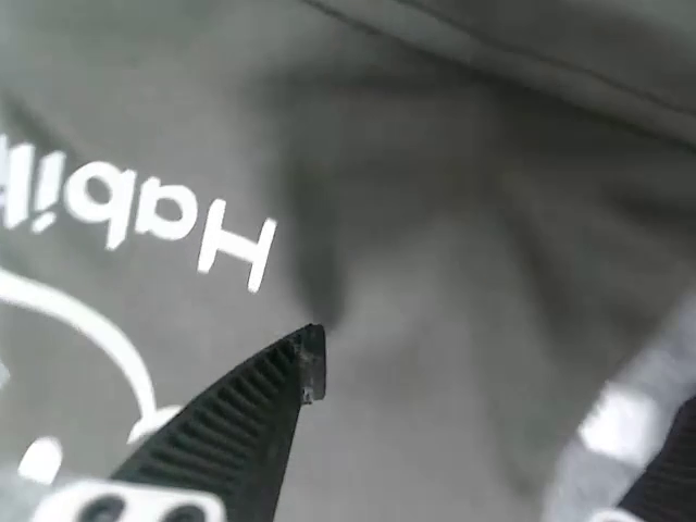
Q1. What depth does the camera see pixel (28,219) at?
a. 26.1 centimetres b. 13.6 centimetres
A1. b. 13.6 centimetres

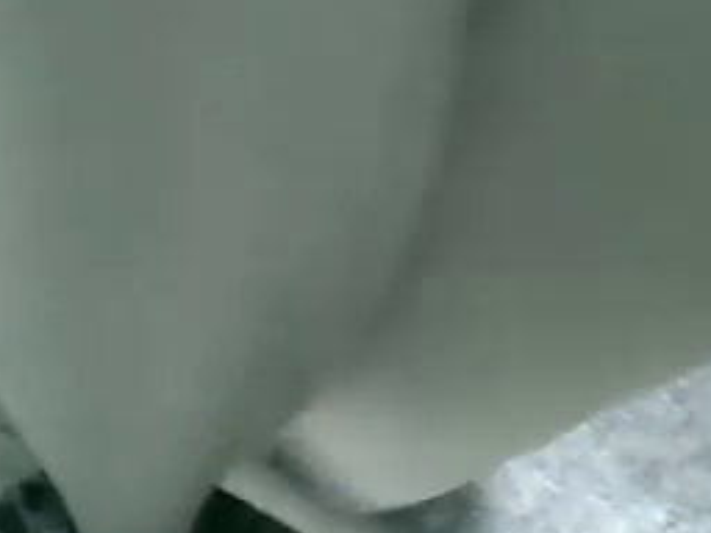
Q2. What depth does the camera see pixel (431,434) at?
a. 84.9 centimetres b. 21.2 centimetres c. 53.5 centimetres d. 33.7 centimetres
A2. b. 21.2 centimetres

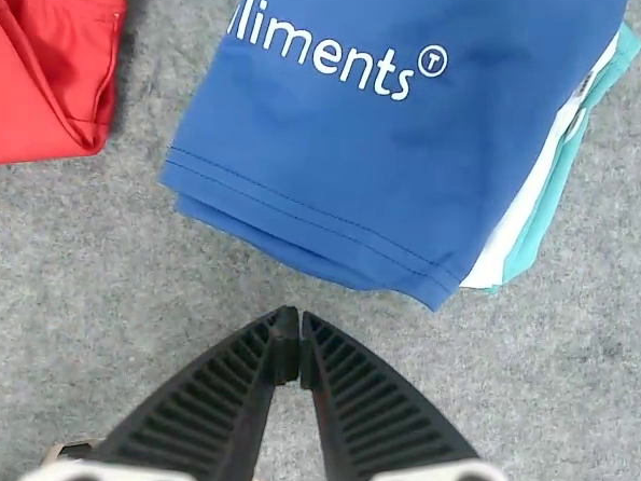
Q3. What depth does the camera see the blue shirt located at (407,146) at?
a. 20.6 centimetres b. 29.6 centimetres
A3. a. 20.6 centimetres

